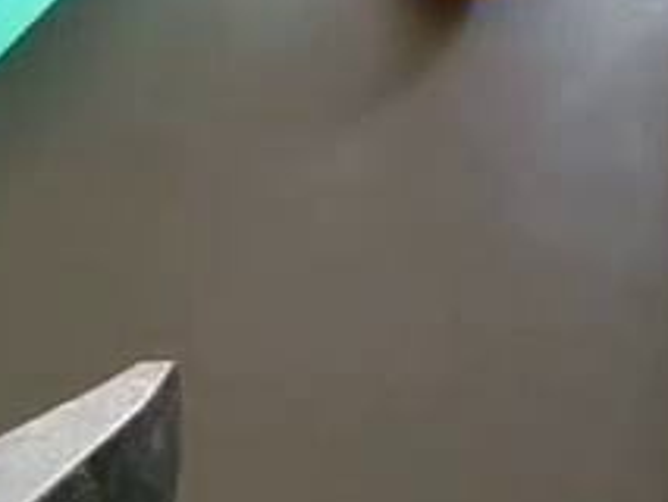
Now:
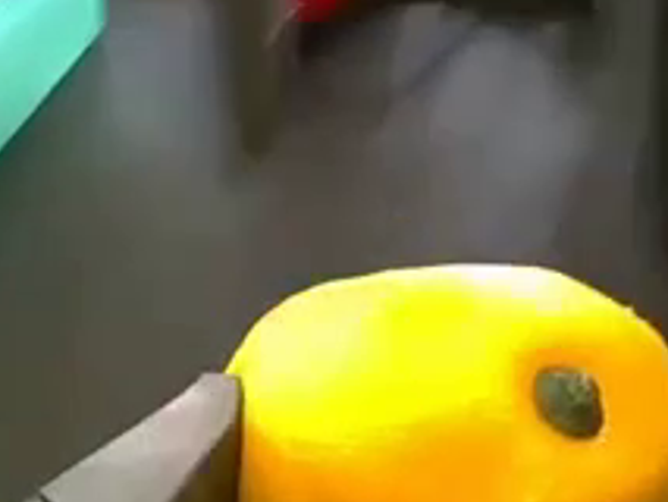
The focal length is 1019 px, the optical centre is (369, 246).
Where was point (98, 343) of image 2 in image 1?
[231, 113]
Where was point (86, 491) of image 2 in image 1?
on the gripper
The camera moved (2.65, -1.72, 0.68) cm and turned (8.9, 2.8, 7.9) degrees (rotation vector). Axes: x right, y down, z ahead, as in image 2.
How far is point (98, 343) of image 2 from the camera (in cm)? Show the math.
Match in image 1: (231, 113)
Lens distortion: small
Corrected for the turn = (231, 113) rotated by (-8.9, -2.8, -7.9) degrees = (175, 295)
Parallax in x = 175 - 98 = 77 px
Pixels from centre = 175 - 369 = -194 px
Depth = (focal length * move right - pixels from centre * move ahead) / parallax = (1019 * 2.65 - (-194) * 0.68) / 77 = (2700.35 - (-131.92)) / 77 = 2832.27 / 77 = 36.8 cm
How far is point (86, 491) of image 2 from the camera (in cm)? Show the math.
Match in image 1: it moves with the camera, so can't triangulate
Depth ≈ 7.7 cm
